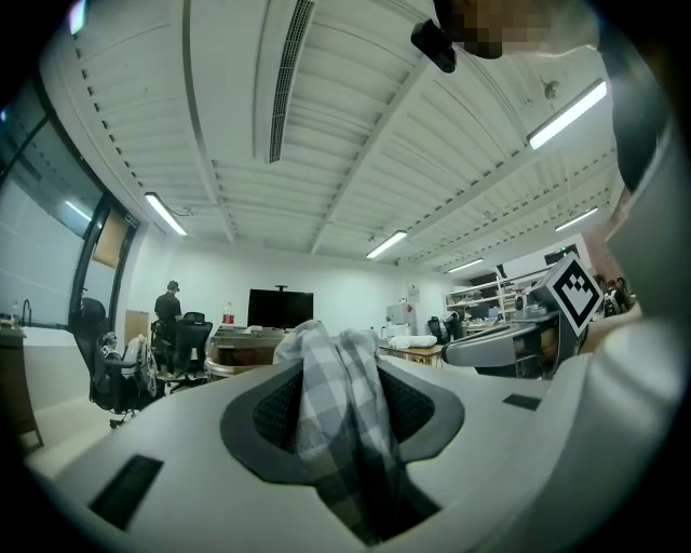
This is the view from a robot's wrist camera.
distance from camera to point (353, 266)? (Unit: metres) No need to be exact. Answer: Approx. 4.27 metres.
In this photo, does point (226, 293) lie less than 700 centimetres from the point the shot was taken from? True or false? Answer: True.
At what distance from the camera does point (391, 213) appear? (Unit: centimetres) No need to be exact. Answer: Approx. 276 centimetres.
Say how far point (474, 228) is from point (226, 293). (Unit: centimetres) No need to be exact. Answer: Approx. 562 centimetres.
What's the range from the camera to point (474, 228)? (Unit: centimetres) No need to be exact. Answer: Approx. 314 centimetres.
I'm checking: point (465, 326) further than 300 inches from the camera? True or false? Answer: False.
